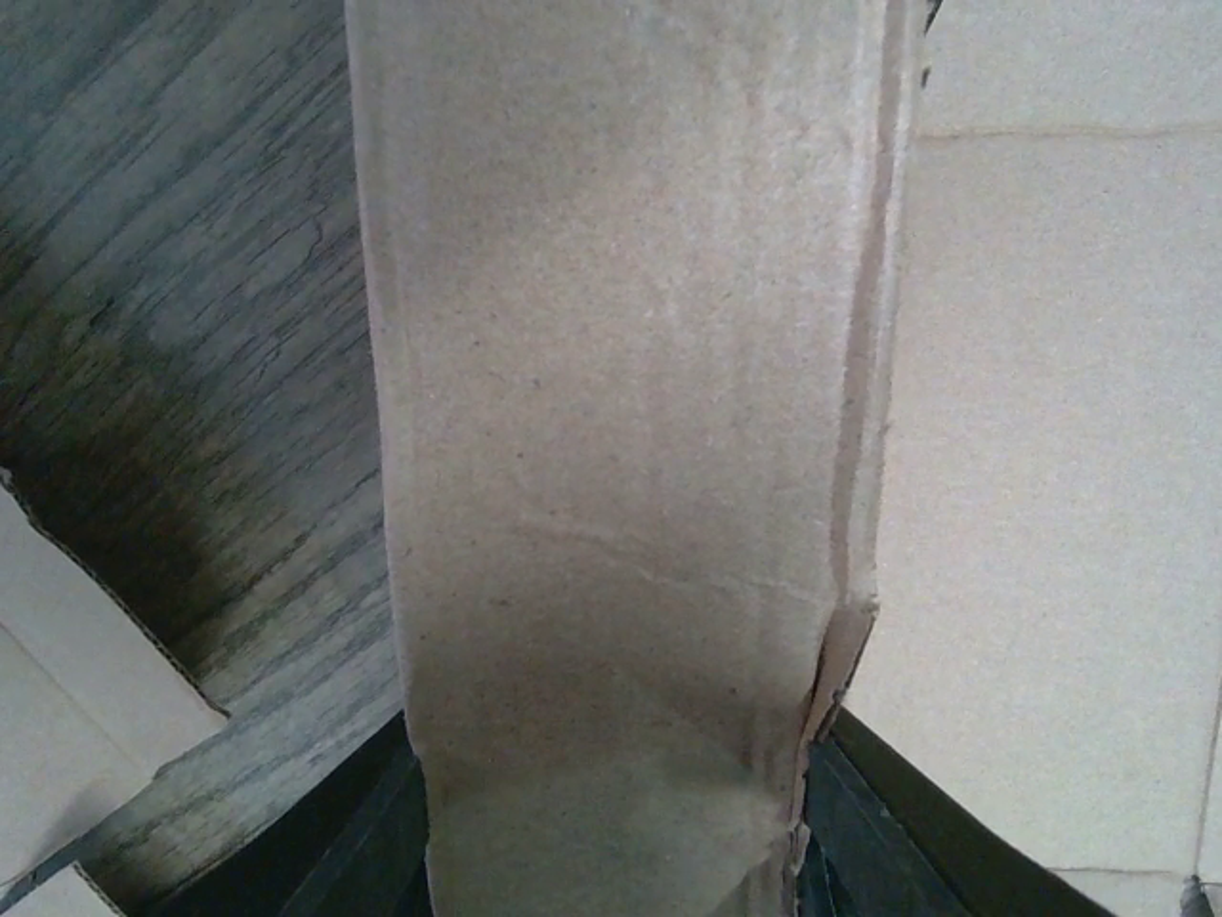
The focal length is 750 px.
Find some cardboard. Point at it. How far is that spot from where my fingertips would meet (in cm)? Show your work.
Where the fingertips would meet: pixel (623, 737), depth: about 9.5 cm
Cardboard: pixel (631, 205), depth: about 6.5 cm
Ahead = object depth - fingertip depth = 6.5 - 9.5 = -3.0 cm
Right of the fingertips: about 0.0 cm
Down from the fingertips: about -5.7 cm
Straight-line distance = sqrt(ahead^2 + right^2 + down^2) = sqrt((-3.0)^2 + 0.0^2 + (-5.7)^2) = 6.4 cm
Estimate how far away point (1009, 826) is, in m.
0.180
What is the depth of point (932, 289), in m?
0.155
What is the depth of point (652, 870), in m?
0.080
